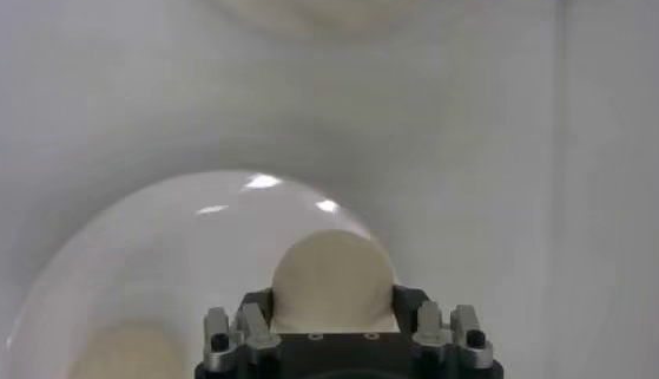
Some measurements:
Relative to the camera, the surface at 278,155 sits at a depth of 314 mm.
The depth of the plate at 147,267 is 277 mm.
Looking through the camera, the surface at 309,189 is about 312 mm away.
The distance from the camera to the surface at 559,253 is 395 mm.
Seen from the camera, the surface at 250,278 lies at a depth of 298 mm.
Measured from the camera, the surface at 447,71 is 367 mm away.
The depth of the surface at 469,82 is 376 mm.
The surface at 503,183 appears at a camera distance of 382 mm.
